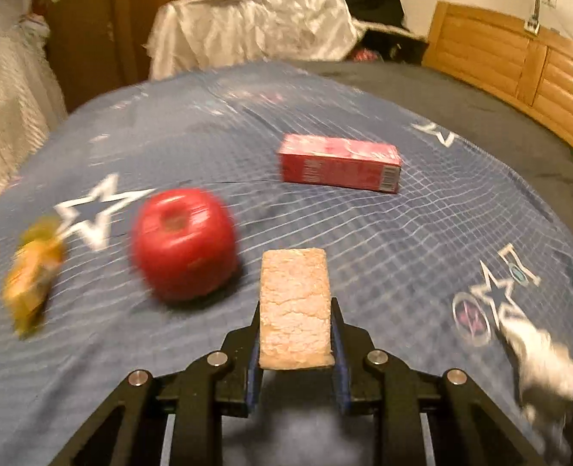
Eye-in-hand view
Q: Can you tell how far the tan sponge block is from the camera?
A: The camera sees the tan sponge block at a depth of 0.093 metres.
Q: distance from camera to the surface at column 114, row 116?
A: Looking through the camera, the surface at column 114, row 116 is about 0.476 metres away.
